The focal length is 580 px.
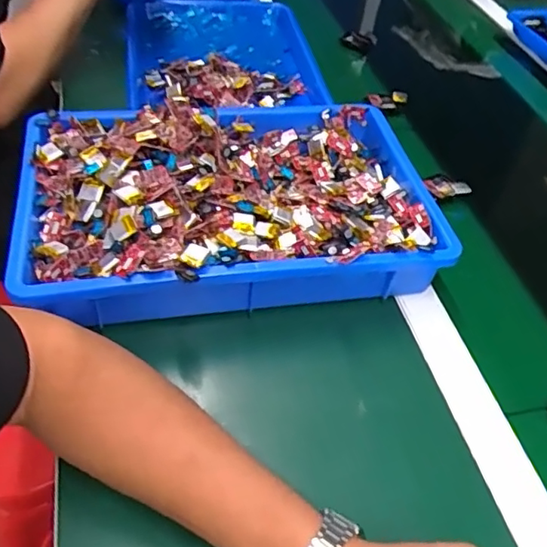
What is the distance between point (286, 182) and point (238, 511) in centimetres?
32.9

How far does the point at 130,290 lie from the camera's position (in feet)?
1.457

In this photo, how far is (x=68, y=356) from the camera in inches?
14.55

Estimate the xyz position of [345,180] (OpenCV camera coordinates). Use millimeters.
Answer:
(70, -90, 564)

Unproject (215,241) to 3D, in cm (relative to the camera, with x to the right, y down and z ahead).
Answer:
(-4.7, -2.5, 46.7)

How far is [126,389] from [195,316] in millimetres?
140

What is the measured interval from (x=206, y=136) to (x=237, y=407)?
247 mm

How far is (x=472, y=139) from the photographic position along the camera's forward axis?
183.9 centimetres

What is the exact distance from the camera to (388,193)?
1.797 ft

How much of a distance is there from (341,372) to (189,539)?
177 millimetres

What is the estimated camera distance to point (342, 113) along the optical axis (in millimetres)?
630

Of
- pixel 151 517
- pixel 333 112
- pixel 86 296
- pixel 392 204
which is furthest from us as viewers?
pixel 333 112

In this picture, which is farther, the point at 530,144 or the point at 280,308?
the point at 530,144

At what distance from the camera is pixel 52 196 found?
506 millimetres

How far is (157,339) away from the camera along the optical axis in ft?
1.646

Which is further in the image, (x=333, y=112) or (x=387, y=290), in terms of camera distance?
(x=333, y=112)

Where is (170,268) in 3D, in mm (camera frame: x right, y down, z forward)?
(-78, -3, 443)

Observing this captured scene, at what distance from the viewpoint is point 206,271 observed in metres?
0.447

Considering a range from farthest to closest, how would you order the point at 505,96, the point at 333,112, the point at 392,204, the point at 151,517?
the point at 505,96
the point at 333,112
the point at 392,204
the point at 151,517

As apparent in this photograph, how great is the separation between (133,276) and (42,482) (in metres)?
0.398

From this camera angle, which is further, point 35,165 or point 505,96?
point 505,96

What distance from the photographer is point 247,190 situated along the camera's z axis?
528 mm

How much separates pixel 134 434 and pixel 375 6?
1.430m
